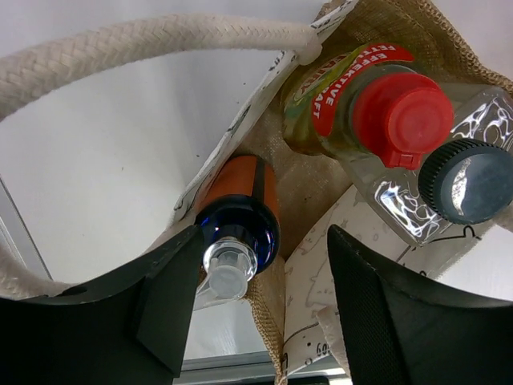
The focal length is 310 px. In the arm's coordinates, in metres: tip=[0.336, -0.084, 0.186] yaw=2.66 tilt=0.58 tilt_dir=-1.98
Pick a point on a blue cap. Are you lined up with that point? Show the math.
Blue cap: pixel (236, 228)
Going straight down, the gripper lands at: (267, 199)
Gap right in the picture: about -0.016 m
Gap up in the picture: about -0.010 m
Picture right, in the arm's axes = (cos(yaw), sin(yaw)) = (cos(2.66), sin(2.66)) = (-0.886, 0.463)
Picture up, in the arm's axes = (-sin(yaw), cos(yaw)) = (-0.463, -0.886)
Move = gap right * picture right + gap up * picture up = -0.016 * (-0.886, 0.463) + (-0.010) * (-0.463, -0.886) = (0.019, 0.001) m
Goal = tip + move = (0.336, -0.084) + (0.019, 0.001) = (0.355, -0.083) m
Length of the move = sqrt(0.019^2 + 0.001^2) = 0.019 m
Lined up (within 0.02 m)? 0.019 < 0.02, so yes
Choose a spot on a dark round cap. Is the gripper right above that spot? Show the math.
Dark round cap: pixel (467, 180)
Going straight down, the gripper lands at: (267, 199)
Gap right in the picture: about 0.084 m
Gap up in the picture: about 0.028 m
Picture right, in the arm's axes = (cos(yaw), sin(yaw)) = (cos(2.66), sin(2.66)) = (-0.886, 0.463)
Picture up, in the arm's axes = (-sin(yaw), cos(yaw)) = (-0.463, -0.886)
Move = gap right * picture right + gap up * picture up = 0.084 * (-0.886, 0.463) + 0.028 * (-0.463, -0.886) = (-0.087, 0.014) m
Goal = tip + move = (0.336, -0.084) + (-0.087, 0.014) = (0.249, -0.070) m
Length of the move = sqrt((-0.087)^2 + 0.014^2) = 0.088 m
Lined up (within 0.02 m)? 0.088 >= 0.02, so no
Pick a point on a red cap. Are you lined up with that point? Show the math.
Red cap: pixel (401, 115)
Going straight down, the gripper lands at: (267, 199)
Gap right in the picture: about 0.046 m
Gap up in the picture: about 0.055 m
Picture right, in the arm's axes = (cos(yaw), sin(yaw)) = (cos(2.66), sin(2.66)) = (-0.886, 0.463)
Picture up, in the arm's axes = (-sin(yaw), cos(yaw)) = (-0.463, -0.886)
Move = gap right * picture right + gap up * picture up = 0.046 * (-0.886, 0.463) + 0.055 * (-0.463, -0.886) = (-0.066, -0.027) m
Goal = tip + move = (0.336, -0.084) + (-0.066, -0.027) = (0.270, -0.111) m
Length of the move = sqrt((-0.066)^2 + (-0.027)^2) = 0.071 m
Lined up (within 0.02 m)? 0.071 >= 0.02, so no
